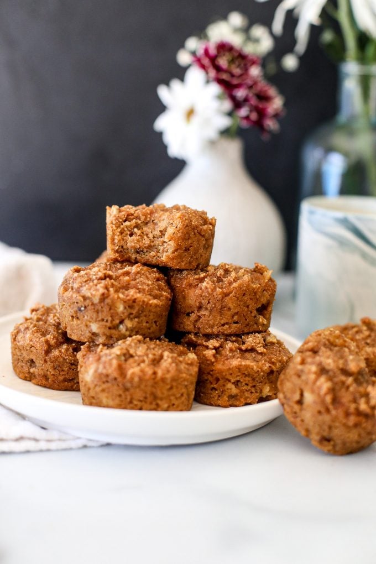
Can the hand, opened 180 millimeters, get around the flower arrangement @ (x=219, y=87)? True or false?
true

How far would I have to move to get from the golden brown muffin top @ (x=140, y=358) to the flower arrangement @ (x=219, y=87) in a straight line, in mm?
Straight line: 289 millimeters.

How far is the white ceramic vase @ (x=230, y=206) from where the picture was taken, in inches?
Maybe 28.8 inches.

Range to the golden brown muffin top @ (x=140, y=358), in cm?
49.6 centimeters from the camera.

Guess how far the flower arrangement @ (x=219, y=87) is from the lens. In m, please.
0.707 meters.

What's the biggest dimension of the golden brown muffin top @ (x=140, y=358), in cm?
I'd guess 6.4 centimeters.

